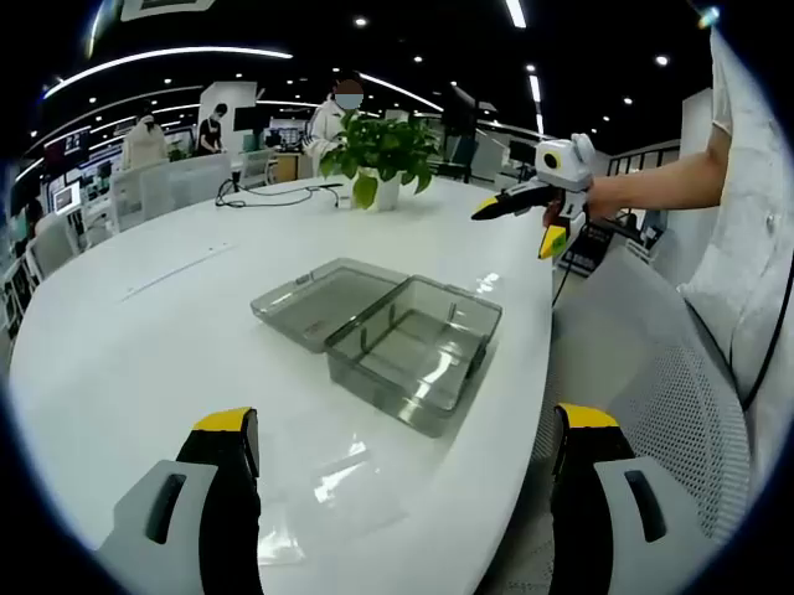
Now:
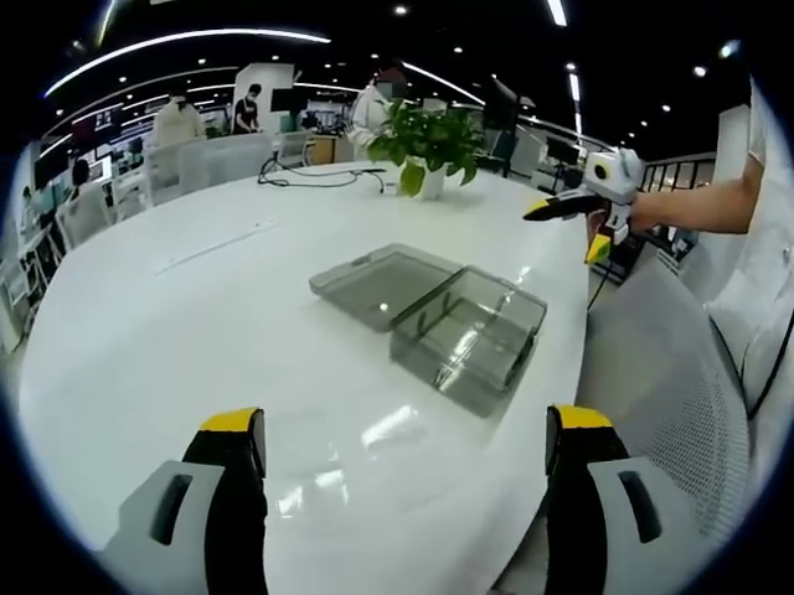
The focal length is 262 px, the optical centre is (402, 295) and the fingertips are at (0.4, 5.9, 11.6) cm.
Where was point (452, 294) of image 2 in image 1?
[397, 306]
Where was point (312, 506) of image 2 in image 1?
[268, 533]
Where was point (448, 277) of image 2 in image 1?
[392, 288]
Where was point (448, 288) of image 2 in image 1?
[393, 300]
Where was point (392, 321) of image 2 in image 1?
[327, 341]
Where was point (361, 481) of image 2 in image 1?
[311, 508]
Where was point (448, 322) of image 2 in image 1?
[396, 337]
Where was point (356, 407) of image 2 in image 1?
[300, 432]
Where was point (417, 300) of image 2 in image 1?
[356, 316]
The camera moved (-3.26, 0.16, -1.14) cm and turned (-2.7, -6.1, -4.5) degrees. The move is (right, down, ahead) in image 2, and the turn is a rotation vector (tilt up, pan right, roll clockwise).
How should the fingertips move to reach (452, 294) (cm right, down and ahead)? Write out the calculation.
Match in image 1: (397, 306)
Lens distortion: small
Without the rotation = (397, 306) rotated by (2.7, 6.1, 4.5) degrees = (425, 294)
Shift in x = 425 - 452 = -27 px
Pixels from centre = 425 - 402 = 23 px
Depth = (focal length * move right - pixels from centre * move ahead) / shift = (262 * (-3.26) - 23 * (-1.14)) / (-27) = (-854.12 - (-26.22)) / (-27) = -827.9 / (-27) = 30.7 cm
Right of the camera = (x - centre x) * depth / focal length = (452 - 402) * 30.7 / 262 = 5.9 cm
Down from the camera = (y - centre y) * depth / focal length = (294 - 295) * 30.7 / 262 = -0.1 cm
Offset = (right, down, depth) - fingertips = (5.9, -0.1, 30.7) - (0.4, 5.9, 11.6) = (5.5, -6.0, 19.1) cm
Would closing now pinch that exact spot? no
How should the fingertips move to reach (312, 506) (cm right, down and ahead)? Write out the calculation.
Match in image 1: (268, 533)
Lens distortion: too large to triangulate
Depth ≈ 12.5 cm
Right of the camera ≈ -6.0 cm
Down from the camera ≈ 14.2 cm
Offset = (right, down, depth) - fingertips = (-6.0, 14.2, 12.5) - (0.4, 5.9, 11.6) = (-6.4, 8.3, 0.9) cm
Would closing now pinch that exact spot? no
